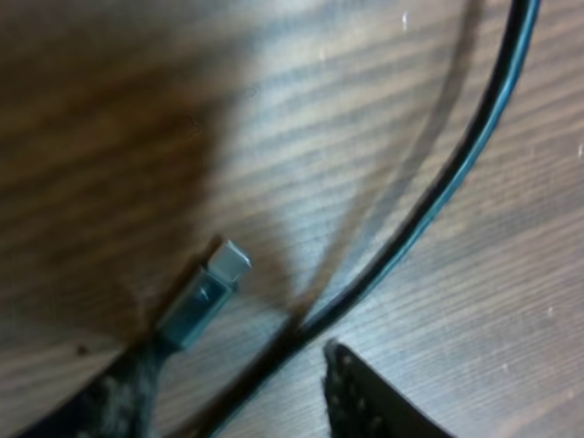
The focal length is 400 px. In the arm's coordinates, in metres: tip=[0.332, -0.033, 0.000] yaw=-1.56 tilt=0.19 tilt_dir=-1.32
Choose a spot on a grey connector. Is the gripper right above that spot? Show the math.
Grey connector: pixel (211, 286)
Going straight down, the gripper lands at: (234, 328)
Gap right in the image ~ -0.007 m
Gap up in the image ~ 0.015 m
Image right, in the arm's axes = (cos(yaw), sin(yaw)) = (cos(-1.56), sin(-1.56)) = (0.011, -1.000)
Image up, in the arm's axes = (-sin(yaw), cos(yaw)) = (1.000, 0.011)
Move = gap right * image right + gap up * image up = -0.007 * (0.011, -1.000) + 0.015 * (1.000, 0.011) = (0.015, 0.007) m
New position = tip + move = (0.332, -0.033) + (0.015, 0.007) = (0.347, -0.026) m
Distance to move = sqrt(0.015**2 + 0.007**2) = 0.017 m
Lined up (within 0.02 m)? 0.017 < 0.02, so yes
